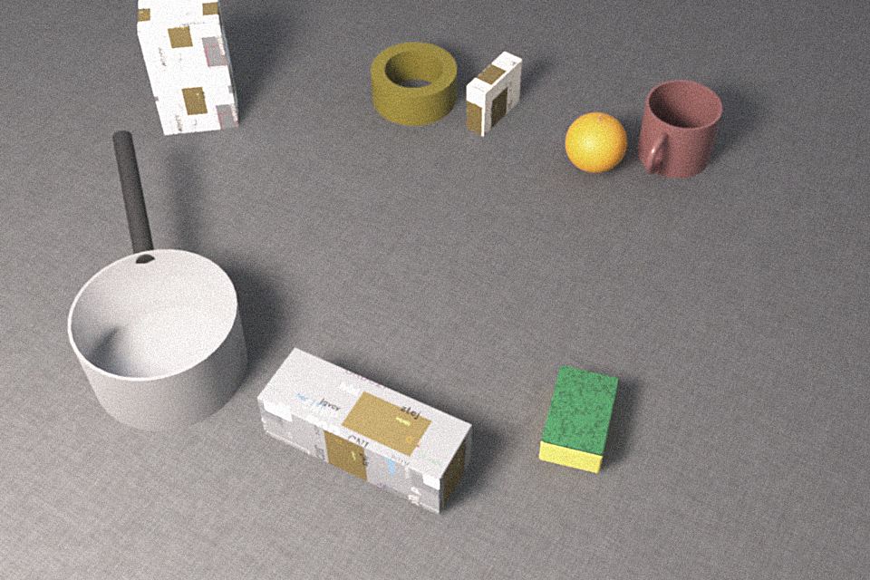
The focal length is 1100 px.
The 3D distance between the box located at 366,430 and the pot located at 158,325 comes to thirty-one centimetres.
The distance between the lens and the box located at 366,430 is one hundred six centimetres.
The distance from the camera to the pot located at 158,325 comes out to one hundred twenty-two centimetres.
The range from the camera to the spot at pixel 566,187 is one hundred thirty-six centimetres.
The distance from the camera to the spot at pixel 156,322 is one hundred twenty-two centimetres.
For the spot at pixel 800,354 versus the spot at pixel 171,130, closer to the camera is the spot at pixel 800,354.
